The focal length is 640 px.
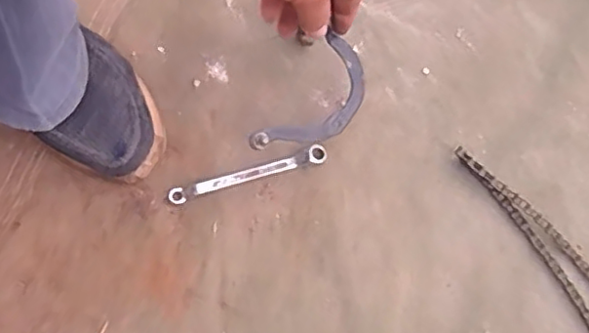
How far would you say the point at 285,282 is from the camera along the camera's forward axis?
54.8 centimetres

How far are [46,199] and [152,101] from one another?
0.413 ft

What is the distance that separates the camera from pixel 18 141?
1.873 ft

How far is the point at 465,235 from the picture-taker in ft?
1.820

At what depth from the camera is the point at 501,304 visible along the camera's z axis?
0.542 m

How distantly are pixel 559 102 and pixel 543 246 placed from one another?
5.21 inches

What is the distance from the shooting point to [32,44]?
15.46 inches

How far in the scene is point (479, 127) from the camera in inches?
22.71

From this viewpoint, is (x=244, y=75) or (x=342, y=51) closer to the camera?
(x=342, y=51)

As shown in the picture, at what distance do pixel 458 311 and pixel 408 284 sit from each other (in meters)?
0.047

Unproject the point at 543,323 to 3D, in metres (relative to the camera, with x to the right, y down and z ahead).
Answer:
(0.208, 0.131, 0.538)

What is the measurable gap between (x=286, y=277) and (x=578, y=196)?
26.6cm

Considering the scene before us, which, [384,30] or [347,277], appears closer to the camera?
[347,277]

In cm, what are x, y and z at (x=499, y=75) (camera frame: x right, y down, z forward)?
(18.9, -8.3, 59.1)

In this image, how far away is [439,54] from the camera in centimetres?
60.0

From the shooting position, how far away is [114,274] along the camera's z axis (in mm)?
539

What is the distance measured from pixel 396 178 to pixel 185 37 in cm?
23.2

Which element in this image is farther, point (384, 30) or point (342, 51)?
point (384, 30)

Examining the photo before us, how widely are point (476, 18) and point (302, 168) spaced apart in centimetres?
22.0

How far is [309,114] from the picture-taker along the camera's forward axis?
0.581 m

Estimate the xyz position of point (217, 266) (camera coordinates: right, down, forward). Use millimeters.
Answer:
(-65, 85, 549)
